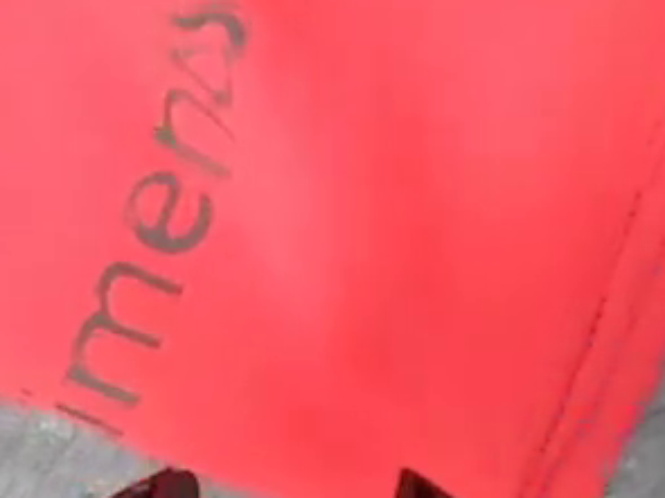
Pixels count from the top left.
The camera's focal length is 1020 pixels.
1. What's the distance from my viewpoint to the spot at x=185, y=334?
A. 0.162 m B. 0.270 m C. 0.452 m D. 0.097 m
A. 0.162 m
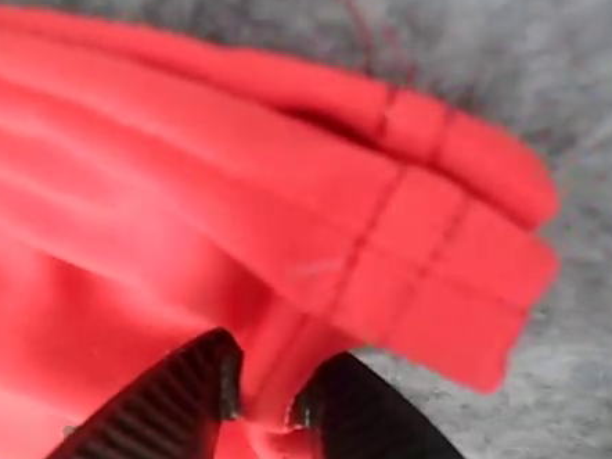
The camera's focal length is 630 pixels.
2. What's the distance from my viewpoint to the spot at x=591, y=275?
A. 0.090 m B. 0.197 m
A. 0.090 m
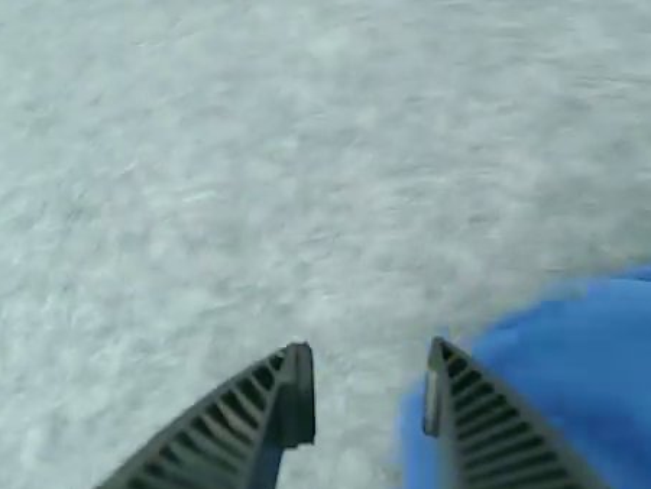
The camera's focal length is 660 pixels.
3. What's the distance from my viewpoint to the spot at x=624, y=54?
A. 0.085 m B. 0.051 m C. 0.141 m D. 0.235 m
D. 0.235 m
